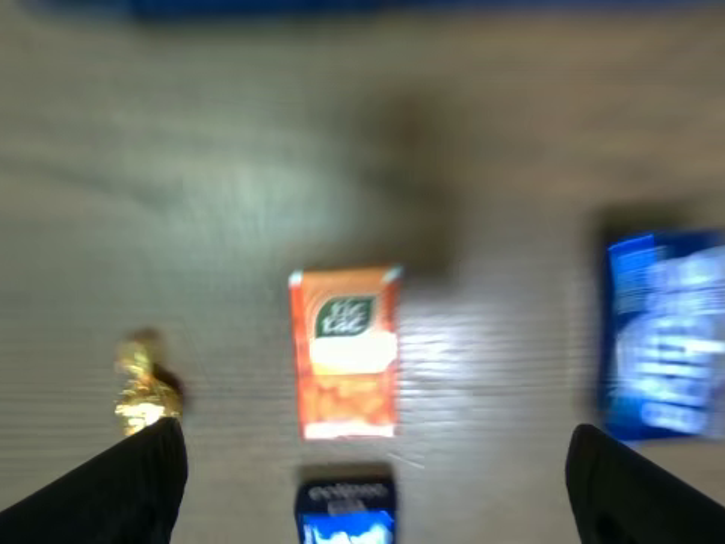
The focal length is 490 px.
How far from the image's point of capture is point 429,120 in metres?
0.165

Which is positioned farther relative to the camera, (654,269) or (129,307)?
(129,307)

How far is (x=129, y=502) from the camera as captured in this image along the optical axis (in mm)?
81

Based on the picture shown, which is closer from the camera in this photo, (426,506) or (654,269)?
(654,269)

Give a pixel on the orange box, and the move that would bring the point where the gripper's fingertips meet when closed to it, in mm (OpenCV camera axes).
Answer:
(343, 351), offset (-7, -10, 67)

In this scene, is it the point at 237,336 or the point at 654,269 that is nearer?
the point at 654,269

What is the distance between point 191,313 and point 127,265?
0.028 metres

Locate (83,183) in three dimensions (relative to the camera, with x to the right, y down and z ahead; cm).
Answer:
(-9.6, -3.0, 16.8)

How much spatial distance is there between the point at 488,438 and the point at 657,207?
0.342 ft

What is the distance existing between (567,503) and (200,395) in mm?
150

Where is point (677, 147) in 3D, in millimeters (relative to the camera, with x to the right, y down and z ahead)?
(109, -43, 167)

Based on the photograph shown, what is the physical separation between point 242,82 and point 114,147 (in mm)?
49

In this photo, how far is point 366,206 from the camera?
0.170m

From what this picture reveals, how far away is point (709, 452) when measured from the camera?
0.620ft

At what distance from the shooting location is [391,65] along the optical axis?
0.161 m

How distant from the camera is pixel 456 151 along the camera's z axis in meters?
0.167

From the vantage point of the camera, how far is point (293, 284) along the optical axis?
16.2 centimetres

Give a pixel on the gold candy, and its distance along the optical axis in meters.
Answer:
(141, 383), 0.180 meters

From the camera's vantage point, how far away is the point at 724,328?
154 millimetres
